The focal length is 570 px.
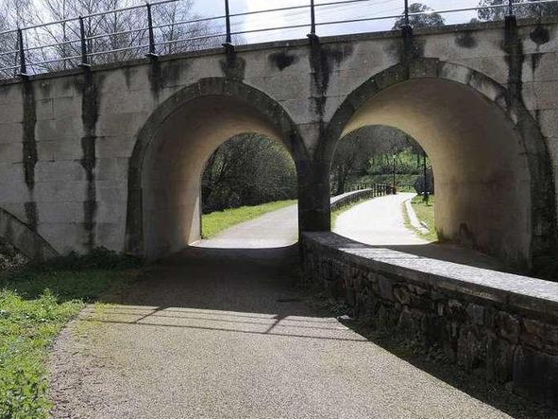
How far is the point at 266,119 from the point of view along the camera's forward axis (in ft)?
42.5

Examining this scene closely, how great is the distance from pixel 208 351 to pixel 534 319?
10.1 ft

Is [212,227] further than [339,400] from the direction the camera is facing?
Yes

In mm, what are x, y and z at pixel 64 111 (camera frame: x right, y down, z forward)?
(-4582, -2098, 12045)

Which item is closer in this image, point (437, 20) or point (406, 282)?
point (406, 282)

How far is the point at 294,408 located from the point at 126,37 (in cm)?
2406

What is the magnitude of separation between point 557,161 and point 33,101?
34.7 feet

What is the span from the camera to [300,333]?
20.9 ft

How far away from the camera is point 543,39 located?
10.1 metres

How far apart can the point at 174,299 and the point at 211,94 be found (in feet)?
15.0

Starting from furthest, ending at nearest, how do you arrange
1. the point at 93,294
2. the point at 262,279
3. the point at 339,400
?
1. the point at 262,279
2. the point at 93,294
3. the point at 339,400

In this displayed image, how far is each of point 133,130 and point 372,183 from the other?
49.0m

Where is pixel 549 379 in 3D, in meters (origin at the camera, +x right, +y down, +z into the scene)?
(1.79, 1.12, 3.78)

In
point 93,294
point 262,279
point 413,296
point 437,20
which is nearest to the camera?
point 413,296

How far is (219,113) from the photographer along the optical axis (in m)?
13.3

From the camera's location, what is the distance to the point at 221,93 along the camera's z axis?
11308 millimetres

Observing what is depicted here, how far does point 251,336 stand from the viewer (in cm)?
628

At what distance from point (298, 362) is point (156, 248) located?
320 inches

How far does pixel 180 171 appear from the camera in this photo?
47.7ft

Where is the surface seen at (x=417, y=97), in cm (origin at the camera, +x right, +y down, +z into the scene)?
(294, -237, 1212)

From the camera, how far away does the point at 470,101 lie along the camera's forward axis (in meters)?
11.0

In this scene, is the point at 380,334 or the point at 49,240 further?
the point at 49,240

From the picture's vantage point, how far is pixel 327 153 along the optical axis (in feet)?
35.9
